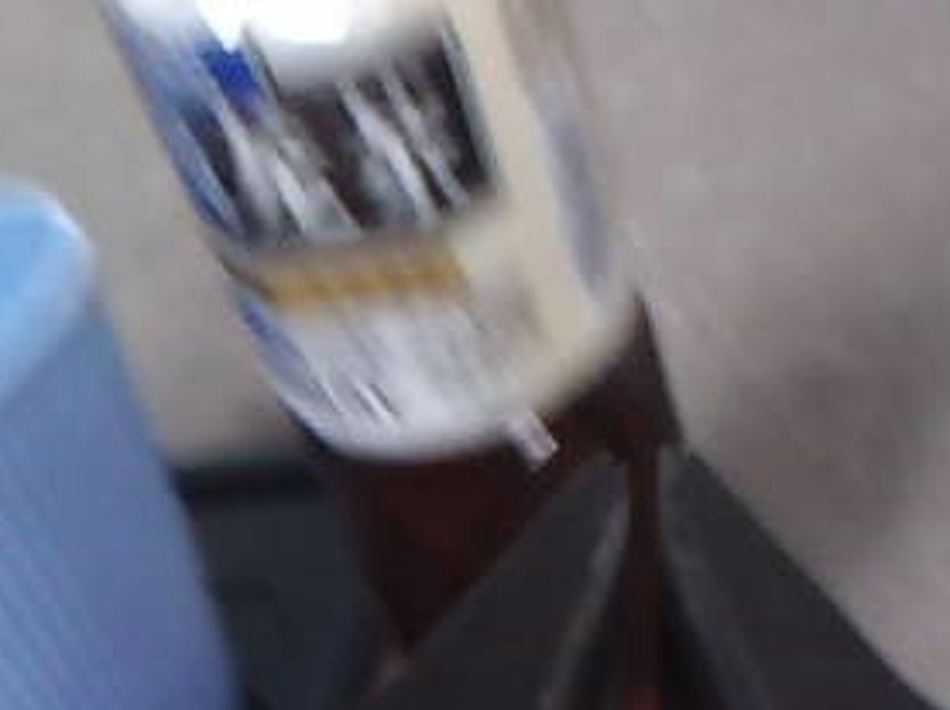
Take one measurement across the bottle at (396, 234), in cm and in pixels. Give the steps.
True span ~ 5.3 cm
Endpoints: (231, 279), (595, 182)
Span in the image = sqrt((595 - 231)**2 + (279 - 182)**2) = 377 px
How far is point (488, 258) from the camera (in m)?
0.204
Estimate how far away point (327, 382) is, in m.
0.216
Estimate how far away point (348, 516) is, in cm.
24.1
